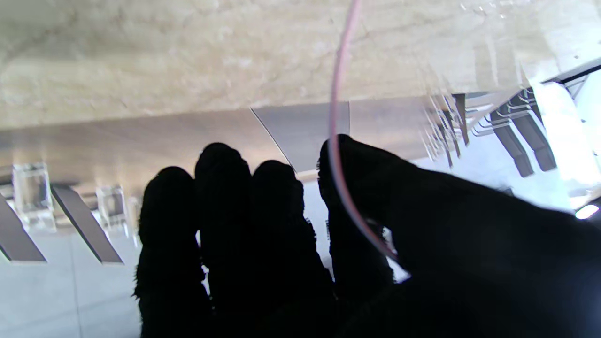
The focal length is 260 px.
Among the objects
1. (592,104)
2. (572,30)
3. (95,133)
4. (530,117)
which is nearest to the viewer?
(95,133)

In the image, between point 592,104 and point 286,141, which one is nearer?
point 286,141

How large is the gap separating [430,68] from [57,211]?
1.828 ft

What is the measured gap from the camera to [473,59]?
419mm

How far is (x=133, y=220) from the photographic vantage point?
0.333 metres

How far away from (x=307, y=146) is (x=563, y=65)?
626 millimetres

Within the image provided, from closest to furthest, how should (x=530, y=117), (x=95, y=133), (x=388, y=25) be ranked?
(x=388, y=25)
(x=95, y=133)
(x=530, y=117)

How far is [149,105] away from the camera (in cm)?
31.0

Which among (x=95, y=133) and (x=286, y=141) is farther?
(x=286, y=141)

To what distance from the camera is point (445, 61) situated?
400mm

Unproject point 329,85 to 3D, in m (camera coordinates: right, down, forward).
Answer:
(0.043, -0.123, 0.379)

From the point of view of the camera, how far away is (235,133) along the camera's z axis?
415 mm

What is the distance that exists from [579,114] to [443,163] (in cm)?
407.1

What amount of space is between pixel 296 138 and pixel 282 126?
0.110ft

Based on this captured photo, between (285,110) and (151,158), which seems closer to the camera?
(151,158)

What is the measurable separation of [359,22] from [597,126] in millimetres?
4540

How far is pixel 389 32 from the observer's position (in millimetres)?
283

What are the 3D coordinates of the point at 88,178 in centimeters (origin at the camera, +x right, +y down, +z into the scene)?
(-27.1, 1.2, 32.6)

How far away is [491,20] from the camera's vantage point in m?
0.311

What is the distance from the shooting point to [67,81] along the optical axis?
233 mm

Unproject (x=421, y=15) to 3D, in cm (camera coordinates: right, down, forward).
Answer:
(12.8, -16.2, 26.8)

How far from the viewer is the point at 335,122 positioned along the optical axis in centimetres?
50.4

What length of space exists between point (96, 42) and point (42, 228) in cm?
24.3
